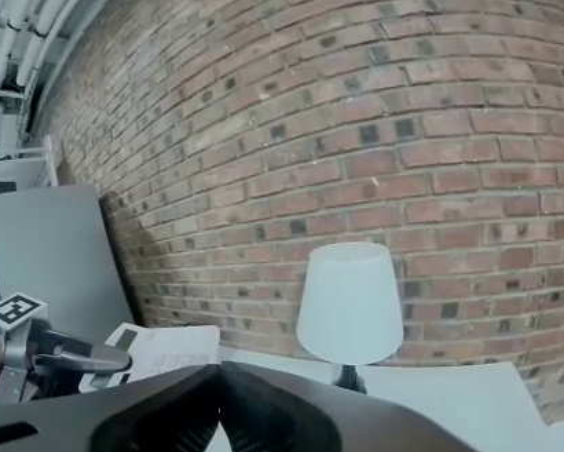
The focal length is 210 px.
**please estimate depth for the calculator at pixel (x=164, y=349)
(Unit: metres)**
0.196

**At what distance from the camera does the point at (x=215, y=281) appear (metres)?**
0.644

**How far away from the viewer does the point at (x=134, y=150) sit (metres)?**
0.666

